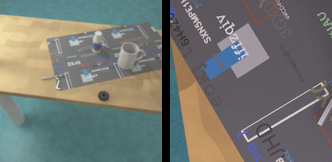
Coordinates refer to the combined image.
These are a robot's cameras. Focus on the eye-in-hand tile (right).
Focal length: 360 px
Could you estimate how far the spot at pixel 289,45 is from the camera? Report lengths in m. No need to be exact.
0.37 m, roughly.
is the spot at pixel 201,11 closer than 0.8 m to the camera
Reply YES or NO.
YES
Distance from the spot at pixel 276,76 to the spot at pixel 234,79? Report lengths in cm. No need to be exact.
I'd say 5 cm.
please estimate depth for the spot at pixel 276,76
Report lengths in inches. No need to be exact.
I'd say 15 in.
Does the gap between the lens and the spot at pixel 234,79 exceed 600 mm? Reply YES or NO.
NO
